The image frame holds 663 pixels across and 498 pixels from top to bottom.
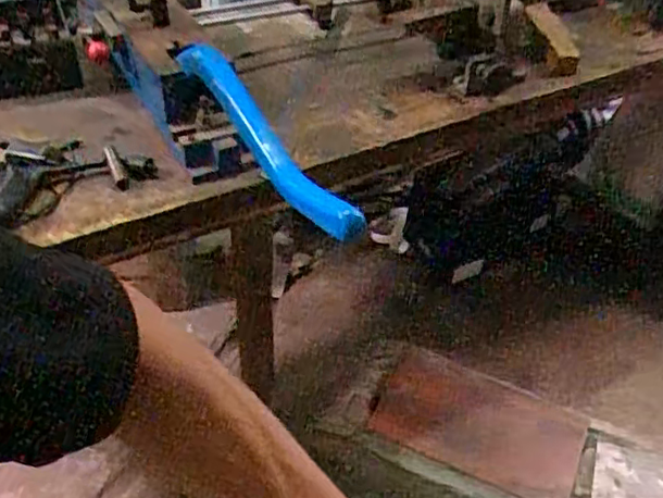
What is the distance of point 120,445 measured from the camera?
4.719 ft

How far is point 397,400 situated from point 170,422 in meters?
0.49

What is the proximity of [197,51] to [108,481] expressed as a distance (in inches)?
37.76

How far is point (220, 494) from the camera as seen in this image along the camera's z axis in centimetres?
139.7

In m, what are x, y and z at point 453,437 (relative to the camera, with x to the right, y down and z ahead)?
(0.254, 0.392, 1.435)

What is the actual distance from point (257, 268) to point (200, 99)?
504 mm

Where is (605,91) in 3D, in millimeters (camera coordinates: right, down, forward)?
(547, -313, 1376)

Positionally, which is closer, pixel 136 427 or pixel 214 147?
pixel 214 147

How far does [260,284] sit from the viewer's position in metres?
1.38

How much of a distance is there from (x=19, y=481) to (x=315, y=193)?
1.08 meters

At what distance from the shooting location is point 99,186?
94.1 centimetres

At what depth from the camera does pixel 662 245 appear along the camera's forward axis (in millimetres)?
1838

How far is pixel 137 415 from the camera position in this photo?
1440 mm

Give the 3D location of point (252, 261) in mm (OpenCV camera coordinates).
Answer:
(-153, 24, 1341)

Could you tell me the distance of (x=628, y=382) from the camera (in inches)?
72.91

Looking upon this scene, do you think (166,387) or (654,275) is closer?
(166,387)

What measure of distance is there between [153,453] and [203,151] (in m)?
0.76

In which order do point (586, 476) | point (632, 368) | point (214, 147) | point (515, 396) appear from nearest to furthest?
point (214, 147)
point (586, 476)
point (515, 396)
point (632, 368)

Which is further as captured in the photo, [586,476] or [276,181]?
[586,476]

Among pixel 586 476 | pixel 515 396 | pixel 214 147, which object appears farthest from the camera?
pixel 515 396

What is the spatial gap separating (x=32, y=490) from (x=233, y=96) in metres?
1.02

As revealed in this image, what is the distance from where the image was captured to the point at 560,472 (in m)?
1.36

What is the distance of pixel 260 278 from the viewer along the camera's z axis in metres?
1.36
